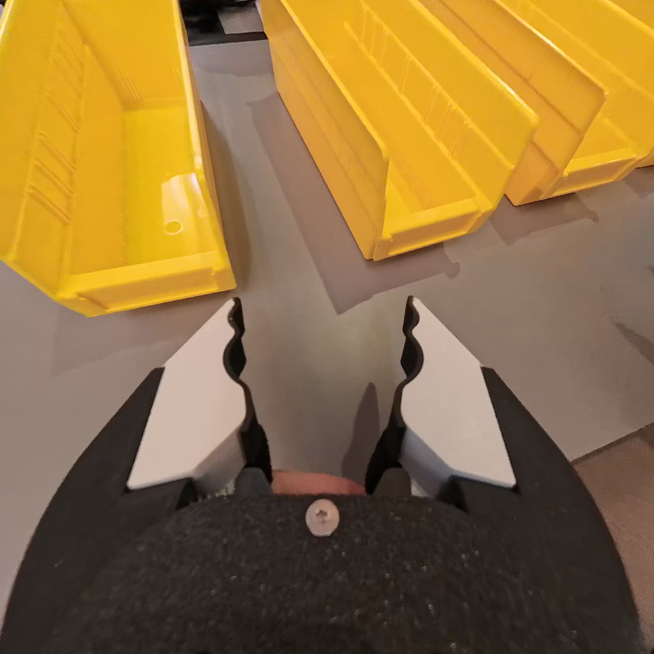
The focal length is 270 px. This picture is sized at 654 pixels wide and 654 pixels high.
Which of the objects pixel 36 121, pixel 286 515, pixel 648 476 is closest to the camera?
pixel 286 515

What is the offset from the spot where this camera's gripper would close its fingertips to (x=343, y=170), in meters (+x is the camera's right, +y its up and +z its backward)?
(0.013, 0.105, -0.057)

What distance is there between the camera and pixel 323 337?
20.9 cm

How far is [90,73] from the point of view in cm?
24.8

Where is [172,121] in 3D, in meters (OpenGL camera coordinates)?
(-0.168, 0.223, -0.298)

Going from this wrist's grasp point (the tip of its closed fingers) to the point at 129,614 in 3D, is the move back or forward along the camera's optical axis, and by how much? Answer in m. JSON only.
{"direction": "back", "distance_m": 0.113}

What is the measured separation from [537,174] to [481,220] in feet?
0.288

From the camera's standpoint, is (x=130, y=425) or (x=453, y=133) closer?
(x=130, y=425)

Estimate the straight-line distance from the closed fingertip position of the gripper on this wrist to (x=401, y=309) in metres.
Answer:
0.093

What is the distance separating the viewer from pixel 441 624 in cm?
3.9

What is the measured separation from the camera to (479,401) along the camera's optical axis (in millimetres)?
78

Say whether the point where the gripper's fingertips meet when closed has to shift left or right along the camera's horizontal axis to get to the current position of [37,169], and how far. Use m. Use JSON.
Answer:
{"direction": "left", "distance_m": 0.171}

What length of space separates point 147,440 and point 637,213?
446 millimetres

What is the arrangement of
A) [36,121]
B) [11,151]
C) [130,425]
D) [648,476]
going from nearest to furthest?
[130,425] → [11,151] → [36,121] → [648,476]

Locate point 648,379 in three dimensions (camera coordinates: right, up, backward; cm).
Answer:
(24.7, -4.0, -21.1)

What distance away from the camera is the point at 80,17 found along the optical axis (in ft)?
0.799

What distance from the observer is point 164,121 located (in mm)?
296

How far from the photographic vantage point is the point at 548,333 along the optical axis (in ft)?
0.728

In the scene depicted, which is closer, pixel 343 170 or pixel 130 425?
pixel 130 425

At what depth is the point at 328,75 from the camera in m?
0.172

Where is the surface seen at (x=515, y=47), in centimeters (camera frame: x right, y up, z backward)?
(15.4, 22.8, -22.5)

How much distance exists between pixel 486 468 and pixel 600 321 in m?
0.258

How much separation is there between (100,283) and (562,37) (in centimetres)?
45.8

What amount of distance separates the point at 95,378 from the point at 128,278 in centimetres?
8.0

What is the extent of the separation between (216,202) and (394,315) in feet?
0.512

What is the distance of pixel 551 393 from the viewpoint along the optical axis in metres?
0.202

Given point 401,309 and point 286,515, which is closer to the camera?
point 286,515
